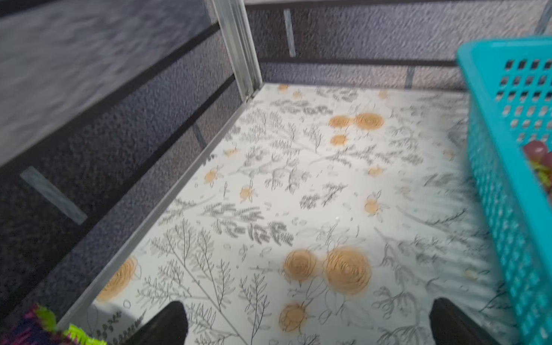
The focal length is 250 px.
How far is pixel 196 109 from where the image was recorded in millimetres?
417

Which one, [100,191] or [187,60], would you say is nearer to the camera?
[100,191]

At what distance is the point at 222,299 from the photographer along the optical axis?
0.22m

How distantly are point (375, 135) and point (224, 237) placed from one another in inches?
8.34

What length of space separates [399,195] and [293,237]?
4.50 inches

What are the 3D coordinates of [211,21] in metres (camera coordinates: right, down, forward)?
(-0.102, -0.231, 0.421)

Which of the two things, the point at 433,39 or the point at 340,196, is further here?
the point at 433,39

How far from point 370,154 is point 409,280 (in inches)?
5.54

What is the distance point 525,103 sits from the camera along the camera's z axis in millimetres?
224

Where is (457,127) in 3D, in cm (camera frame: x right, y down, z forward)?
(22.7, -5.2, 28.9)

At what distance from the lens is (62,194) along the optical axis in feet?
0.90

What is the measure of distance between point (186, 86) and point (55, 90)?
0.16 metres

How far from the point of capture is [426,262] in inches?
7.75

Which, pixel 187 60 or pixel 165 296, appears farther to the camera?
pixel 187 60

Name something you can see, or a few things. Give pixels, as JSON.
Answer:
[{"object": "basket", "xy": [505, 216]}]

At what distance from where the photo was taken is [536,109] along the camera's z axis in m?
0.22

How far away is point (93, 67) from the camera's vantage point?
0.936 ft

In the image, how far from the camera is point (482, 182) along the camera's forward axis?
0.678 feet
